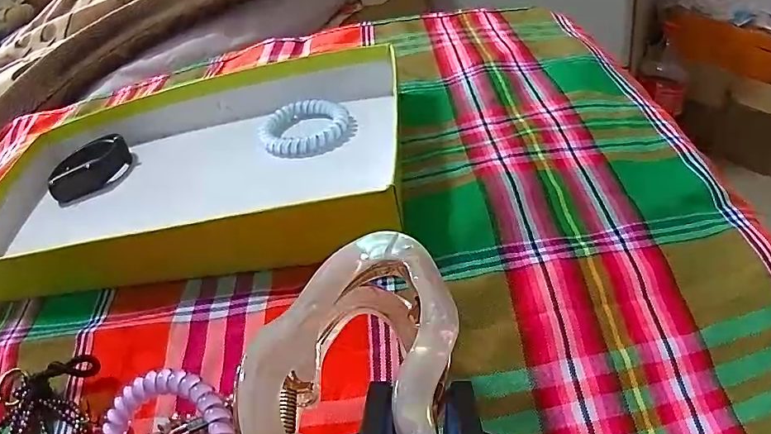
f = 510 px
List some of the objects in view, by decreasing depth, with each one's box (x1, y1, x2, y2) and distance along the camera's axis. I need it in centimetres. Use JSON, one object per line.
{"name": "light blue spiral hair tie", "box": [259, 99, 351, 159], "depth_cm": 28.4}
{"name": "black fitness band", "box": [48, 134, 133, 205], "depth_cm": 27.1}

